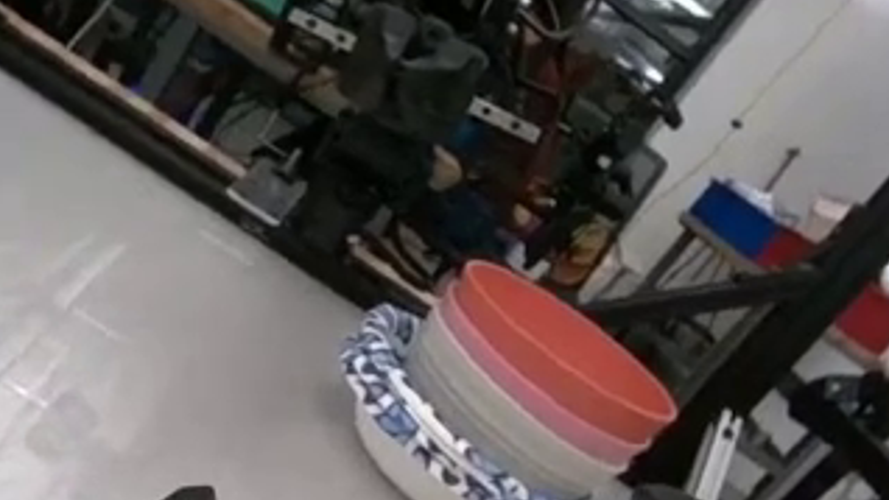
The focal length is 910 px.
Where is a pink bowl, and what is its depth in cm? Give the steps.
Pixel: (566, 423)
Edge pixels: (445, 321), (625, 459)
Size in the image = sqrt((625 - 445)^2 + (459 - 321)^2) = 227 px
True size: about 12.6 cm
Depth = focal length * true size / size in the image = 910 * 12.6 / 227 = 50.5 cm
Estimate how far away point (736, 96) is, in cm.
381.5
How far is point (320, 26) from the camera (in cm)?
59.9
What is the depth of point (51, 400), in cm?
39.1
